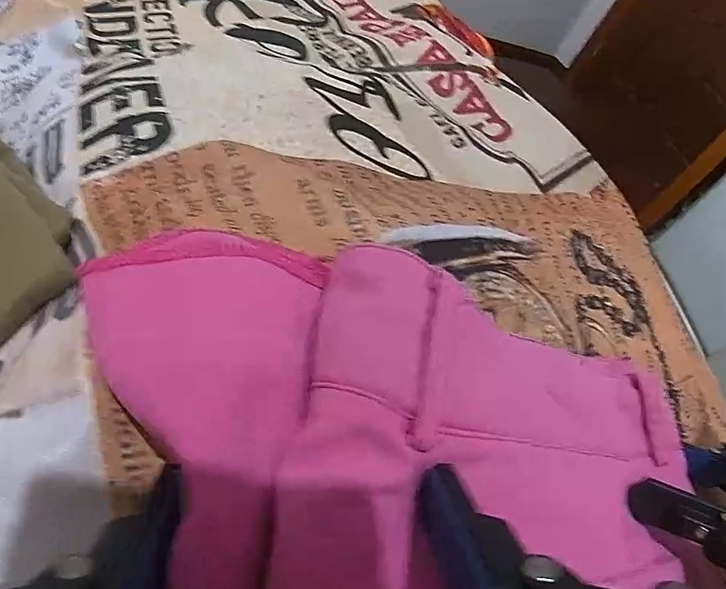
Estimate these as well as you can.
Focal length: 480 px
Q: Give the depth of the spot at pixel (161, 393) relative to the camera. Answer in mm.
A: 110
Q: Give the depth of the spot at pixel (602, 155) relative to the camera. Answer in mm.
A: 1712
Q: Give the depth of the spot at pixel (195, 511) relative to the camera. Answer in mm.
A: 93
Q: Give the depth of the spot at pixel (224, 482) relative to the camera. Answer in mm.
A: 99
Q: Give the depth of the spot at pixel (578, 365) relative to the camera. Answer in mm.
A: 190
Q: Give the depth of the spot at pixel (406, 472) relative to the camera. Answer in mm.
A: 111
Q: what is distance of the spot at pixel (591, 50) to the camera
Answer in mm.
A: 1791
